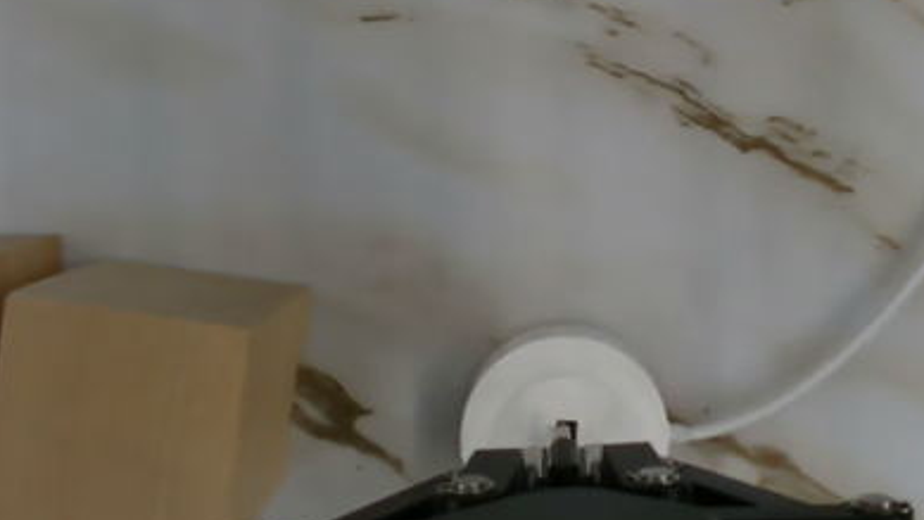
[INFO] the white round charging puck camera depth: 287 millimeters
